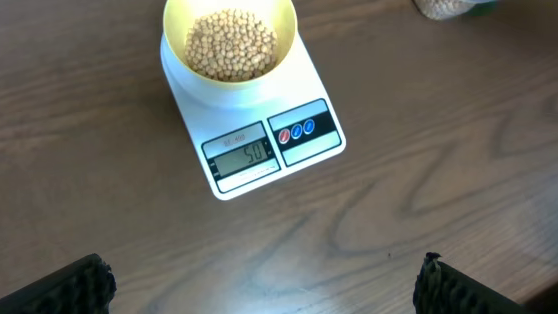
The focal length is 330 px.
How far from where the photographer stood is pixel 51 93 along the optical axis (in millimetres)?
333

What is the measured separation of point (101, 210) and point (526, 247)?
0.466 meters

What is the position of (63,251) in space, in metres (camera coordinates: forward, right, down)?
(0.304, -0.209, 0.092)

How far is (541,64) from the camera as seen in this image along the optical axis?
43.0 centimetres

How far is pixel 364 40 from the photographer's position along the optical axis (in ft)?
1.311

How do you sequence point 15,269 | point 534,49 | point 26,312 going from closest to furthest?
point 26,312
point 15,269
point 534,49

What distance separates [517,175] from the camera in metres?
0.391

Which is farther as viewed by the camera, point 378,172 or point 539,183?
point 539,183

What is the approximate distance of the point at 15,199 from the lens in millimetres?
307

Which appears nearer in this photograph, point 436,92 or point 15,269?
point 15,269

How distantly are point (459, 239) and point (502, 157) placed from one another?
0.381 feet

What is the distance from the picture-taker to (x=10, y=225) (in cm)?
30.1

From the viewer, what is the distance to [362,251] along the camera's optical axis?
34.6 cm

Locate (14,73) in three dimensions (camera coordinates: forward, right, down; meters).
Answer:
(0.332, -0.279, -0.088)

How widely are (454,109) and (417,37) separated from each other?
0.329ft

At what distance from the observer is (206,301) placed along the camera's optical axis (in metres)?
0.313

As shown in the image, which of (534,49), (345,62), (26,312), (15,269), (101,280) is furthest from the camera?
(534,49)

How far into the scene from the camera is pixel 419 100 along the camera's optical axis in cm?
39.3

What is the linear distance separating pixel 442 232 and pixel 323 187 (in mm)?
143

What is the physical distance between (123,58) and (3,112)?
13.2 cm

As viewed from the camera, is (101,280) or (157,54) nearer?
(101,280)

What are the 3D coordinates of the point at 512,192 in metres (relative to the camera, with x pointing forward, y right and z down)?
(0.386, 0.273, 0.042)

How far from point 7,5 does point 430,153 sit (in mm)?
501
